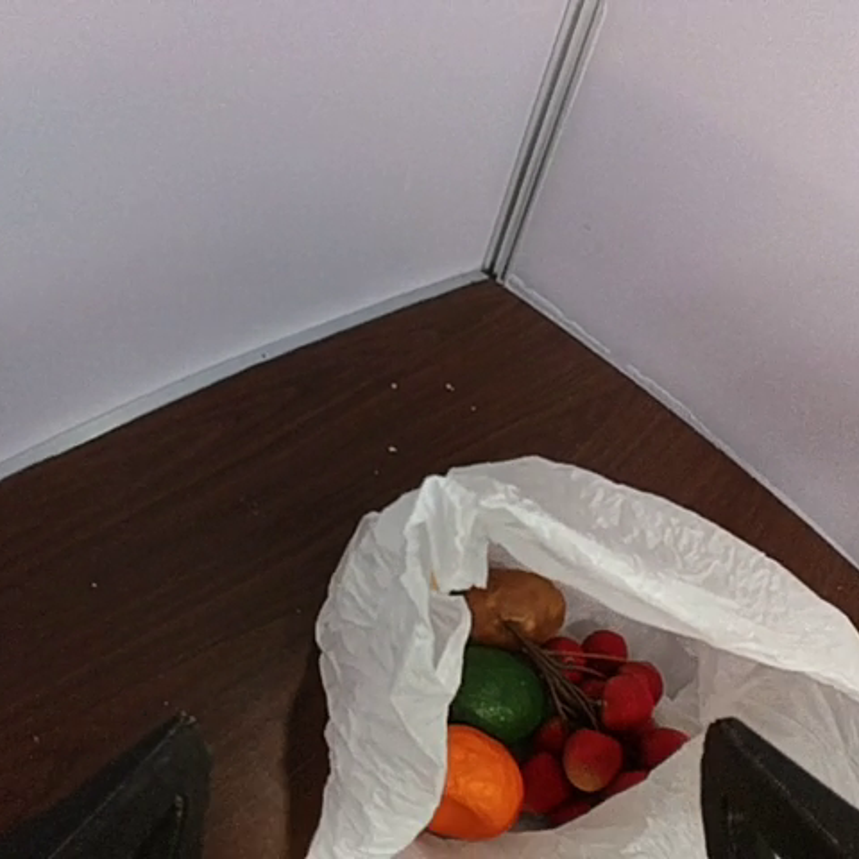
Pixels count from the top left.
### With 200mm more along my pointing direction, would I still be short of the orange fruit located at 478,809?
no

### what correction lines the end effector up with the orange fruit located at 478,809? horizontal and vertical
right 14mm, down 212mm

### Are my fingertips within 120mm of the green fruit located at 498,698?
no

